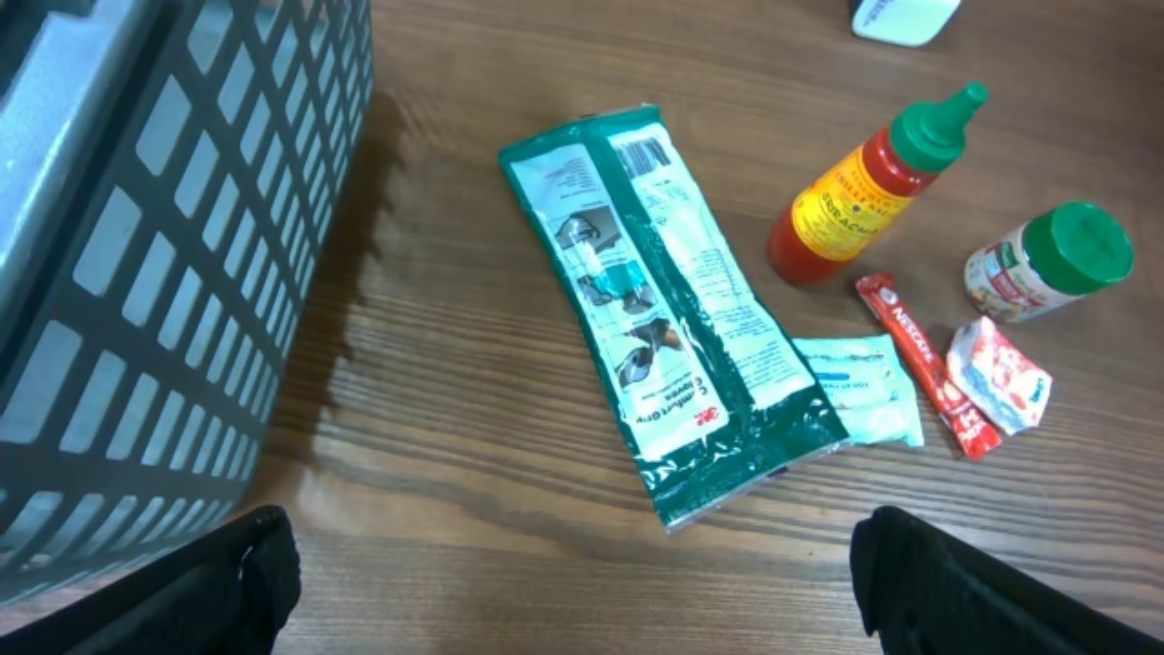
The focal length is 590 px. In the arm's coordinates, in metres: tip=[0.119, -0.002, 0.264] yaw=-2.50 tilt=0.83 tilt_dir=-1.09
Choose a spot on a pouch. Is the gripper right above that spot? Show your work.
Pouch: pixel (673, 312)
Where the gripper would land: (500, 547)
Gap right in the picture ≈ 0.107 m
Gap up in the picture ≈ 0.152 m
Picture right, in the arm's axes = (cos(yaw), sin(yaw)) = (cos(-2.50), sin(-2.50)) = (-0.801, -0.598)
Picture up, in the arm's axes = (-sin(yaw), cos(yaw)) = (0.598, -0.801)
Move = gap right × picture right + gap up × picture up = 0.107 × (-0.801, -0.598) + 0.152 × (0.598, -0.801) = (0.005, -0.186) m
Target = tip + move = (0.119, -0.002) + (0.005, -0.186) = (0.124, -0.188) m
Distance to move = √(0.005² + (-0.186)²) = 0.186 m
Lined up (within 0.02 m)? 0.186 ≥ 0.02, so no
